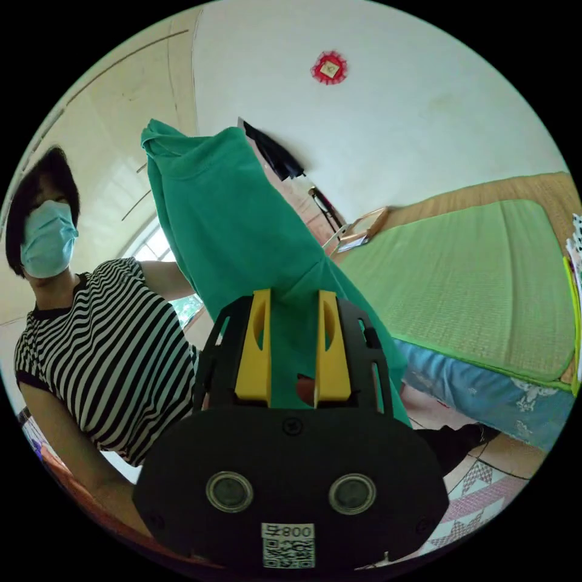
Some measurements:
- Does the surface at column 328, row 433 fall at a range of less than 3 centimeters from the camera?
- no
- i need the depth for the surface at column 268, row 431
- 4.3 centimeters
- How far from the camera would you say the surface at column 251, row 418 is?
- 4.6 centimeters
- Please tell me the depth of the surface at column 276, row 436 as seen from the camera.
- 4.2 centimeters
- What's the range from the camera to the surface at column 348, row 443?
- 3.9 centimeters
- I'm checking: the surface at column 281, row 419 further than 6.7 centimeters from the camera?
- no
- Distance, the surface at column 348, row 443 to the surface at column 251, row 418?
- 3.2 centimeters
- Work out how far the surface at column 259, row 416 is from the camera's viewpoint.
- 4.7 centimeters
